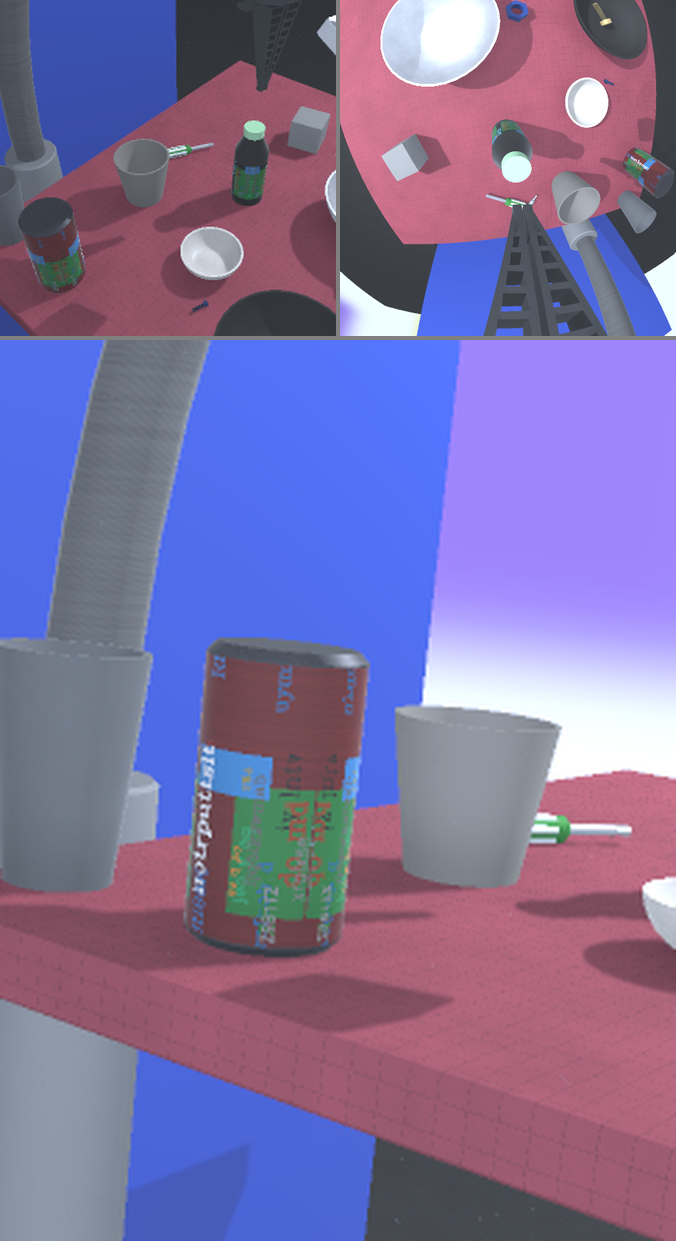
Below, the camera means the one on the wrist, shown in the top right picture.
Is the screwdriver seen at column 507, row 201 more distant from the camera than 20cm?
Yes
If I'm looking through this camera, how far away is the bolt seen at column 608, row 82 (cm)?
25.5cm
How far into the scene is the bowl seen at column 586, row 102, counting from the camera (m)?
0.274m
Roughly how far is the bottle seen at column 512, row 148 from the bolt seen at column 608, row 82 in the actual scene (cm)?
24.2cm
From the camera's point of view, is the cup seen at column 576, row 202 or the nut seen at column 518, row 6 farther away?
The cup
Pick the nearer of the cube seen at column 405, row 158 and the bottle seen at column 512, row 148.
The bottle
